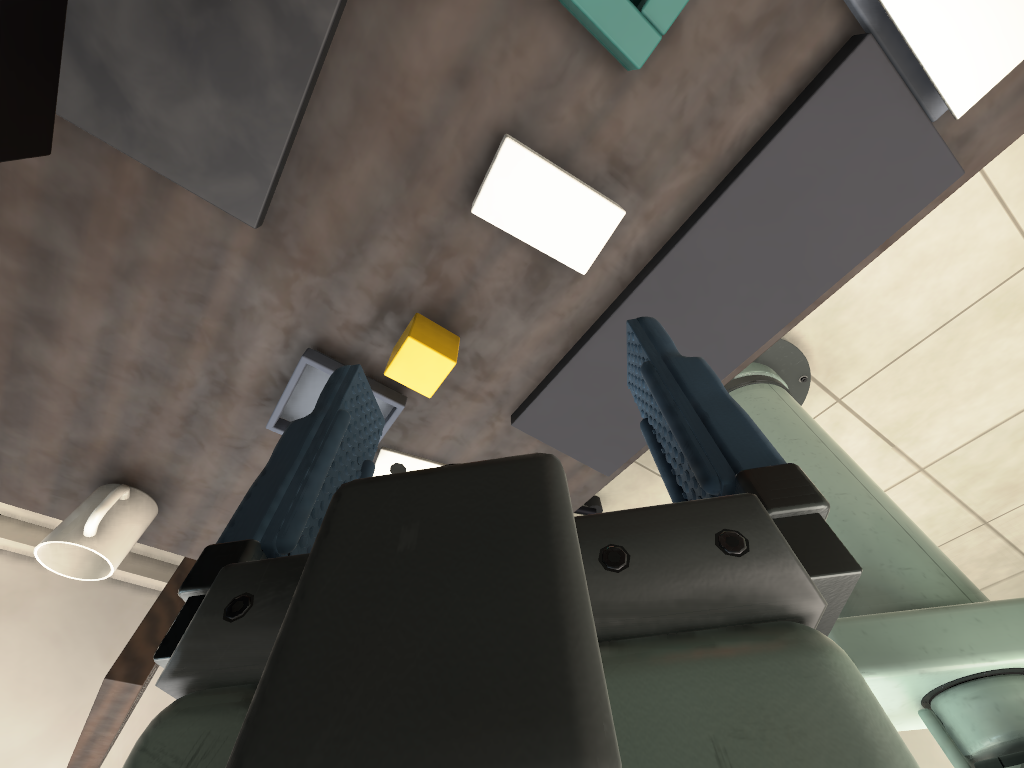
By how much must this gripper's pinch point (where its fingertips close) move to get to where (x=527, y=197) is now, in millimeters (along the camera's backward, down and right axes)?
(-172, -141, 17)

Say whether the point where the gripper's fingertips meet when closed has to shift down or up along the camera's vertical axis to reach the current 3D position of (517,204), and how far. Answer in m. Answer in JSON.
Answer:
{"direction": "up", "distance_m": 0.137}

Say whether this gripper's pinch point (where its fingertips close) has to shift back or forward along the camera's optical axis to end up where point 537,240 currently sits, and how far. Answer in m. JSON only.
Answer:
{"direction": "forward", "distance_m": 0.191}

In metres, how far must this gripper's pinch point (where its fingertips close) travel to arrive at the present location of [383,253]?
0.271

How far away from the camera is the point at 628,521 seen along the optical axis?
7.0 centimetres

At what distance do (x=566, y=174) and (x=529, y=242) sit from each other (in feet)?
0.188

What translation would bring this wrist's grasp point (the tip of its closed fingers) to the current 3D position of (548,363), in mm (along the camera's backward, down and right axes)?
(-293, -18, 44)

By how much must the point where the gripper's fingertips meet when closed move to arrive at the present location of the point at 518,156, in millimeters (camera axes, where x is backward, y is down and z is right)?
(-156, -164, 10)

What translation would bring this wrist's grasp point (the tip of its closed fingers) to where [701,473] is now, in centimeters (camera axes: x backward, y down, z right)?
(6.8, 2.3, 4.5)

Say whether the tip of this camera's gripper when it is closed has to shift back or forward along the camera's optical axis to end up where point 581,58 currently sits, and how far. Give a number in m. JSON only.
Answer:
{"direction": "forward", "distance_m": 0.147}

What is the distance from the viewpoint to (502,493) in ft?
0.168

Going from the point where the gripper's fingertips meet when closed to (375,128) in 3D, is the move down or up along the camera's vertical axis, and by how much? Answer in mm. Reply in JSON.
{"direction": "up", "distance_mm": 192}

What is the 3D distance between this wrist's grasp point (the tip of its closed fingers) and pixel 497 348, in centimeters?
28.2

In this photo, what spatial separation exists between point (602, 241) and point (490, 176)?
0.340 ft

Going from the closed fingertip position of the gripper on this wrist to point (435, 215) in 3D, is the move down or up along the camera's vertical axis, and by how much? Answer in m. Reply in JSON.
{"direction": "up", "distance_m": 0.140}

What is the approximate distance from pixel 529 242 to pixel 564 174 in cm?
5.7

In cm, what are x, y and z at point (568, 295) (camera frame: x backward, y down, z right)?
(-40.8, -8.5, 5.4)

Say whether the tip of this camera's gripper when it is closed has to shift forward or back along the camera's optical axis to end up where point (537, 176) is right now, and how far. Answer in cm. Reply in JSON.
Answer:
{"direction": "forward", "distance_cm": 16.4}

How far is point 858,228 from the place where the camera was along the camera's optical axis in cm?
36.3

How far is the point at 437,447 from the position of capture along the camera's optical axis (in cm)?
51.3
